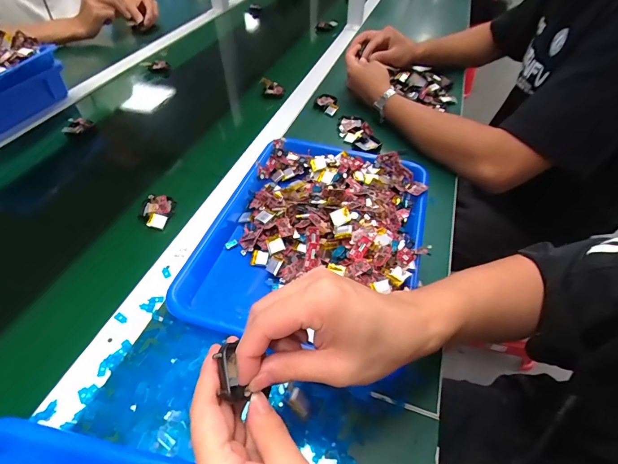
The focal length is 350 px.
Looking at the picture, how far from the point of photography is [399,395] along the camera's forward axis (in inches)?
12.67

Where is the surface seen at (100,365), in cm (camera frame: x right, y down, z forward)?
(-20.1, 12.9, 33.3)

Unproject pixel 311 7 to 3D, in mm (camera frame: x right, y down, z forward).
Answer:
(11, -1222, 1886)

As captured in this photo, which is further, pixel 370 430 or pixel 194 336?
pixel 194 336

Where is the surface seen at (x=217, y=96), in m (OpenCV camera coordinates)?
(-0.344, -0.510, 1.304)

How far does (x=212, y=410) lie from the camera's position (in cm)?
20.2

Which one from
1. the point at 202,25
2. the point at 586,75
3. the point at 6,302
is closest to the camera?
the point at 586,75

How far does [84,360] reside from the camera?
1.109 ft

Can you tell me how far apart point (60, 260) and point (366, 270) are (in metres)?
0.874

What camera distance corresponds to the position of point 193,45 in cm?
117.5

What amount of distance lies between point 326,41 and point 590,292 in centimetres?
95.8

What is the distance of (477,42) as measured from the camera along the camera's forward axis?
28.70 inches

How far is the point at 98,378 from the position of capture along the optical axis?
1.067 ft

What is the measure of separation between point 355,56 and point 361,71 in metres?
0.041

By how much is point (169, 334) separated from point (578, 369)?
1.275 ft

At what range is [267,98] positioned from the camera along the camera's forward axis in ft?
2.339

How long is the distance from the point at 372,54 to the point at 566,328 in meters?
0.569

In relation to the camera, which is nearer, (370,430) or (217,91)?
(370,430)

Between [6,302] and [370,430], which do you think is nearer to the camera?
[370,430]

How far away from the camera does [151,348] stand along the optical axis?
347 millimetres

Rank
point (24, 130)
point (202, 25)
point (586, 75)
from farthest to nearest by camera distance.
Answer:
point (202, 25) → point (24, 130) → point (586, 75)

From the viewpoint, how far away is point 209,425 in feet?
0.640

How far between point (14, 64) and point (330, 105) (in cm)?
53.4
